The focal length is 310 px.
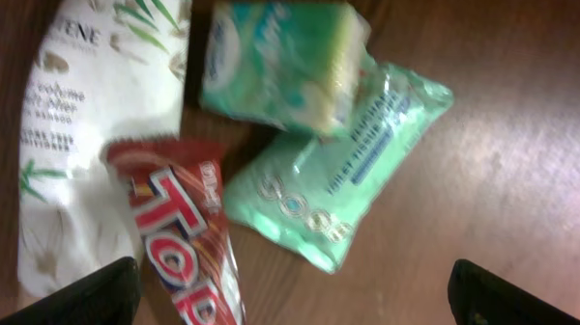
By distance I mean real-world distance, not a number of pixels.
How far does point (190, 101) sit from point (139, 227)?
7.4 cm

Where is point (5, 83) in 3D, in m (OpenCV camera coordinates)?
(-0.152, -0.042, 0.167)

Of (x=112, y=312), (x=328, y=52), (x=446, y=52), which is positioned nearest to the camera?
(x=112, y=312)

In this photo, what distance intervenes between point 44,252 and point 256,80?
0.389 ft

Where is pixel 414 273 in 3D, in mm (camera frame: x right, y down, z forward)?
(85, 76, 213)

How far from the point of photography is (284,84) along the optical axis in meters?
0.129

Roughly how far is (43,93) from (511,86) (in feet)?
0.855

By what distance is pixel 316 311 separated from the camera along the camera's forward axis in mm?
208

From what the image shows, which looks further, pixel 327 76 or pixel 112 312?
pixel 327 76

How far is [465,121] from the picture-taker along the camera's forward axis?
7.93 inches

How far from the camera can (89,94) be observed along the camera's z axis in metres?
0.134

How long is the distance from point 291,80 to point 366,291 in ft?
0.509

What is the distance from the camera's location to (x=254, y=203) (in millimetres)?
161

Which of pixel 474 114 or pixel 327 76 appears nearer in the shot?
pixel 327 76

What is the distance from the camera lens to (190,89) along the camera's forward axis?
0.178 metres

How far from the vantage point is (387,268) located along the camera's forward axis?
0.688ft

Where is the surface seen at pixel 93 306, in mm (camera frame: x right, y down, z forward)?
(-47, 34, 74)

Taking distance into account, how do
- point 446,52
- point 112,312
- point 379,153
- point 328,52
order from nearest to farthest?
point 112,312, point 328,52, point 379,153, point 446,52

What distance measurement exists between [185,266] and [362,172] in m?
0.097

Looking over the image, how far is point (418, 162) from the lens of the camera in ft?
0.660

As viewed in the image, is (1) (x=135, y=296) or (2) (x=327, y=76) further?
(2) (x=327, y=76)

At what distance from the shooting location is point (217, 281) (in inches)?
6.12
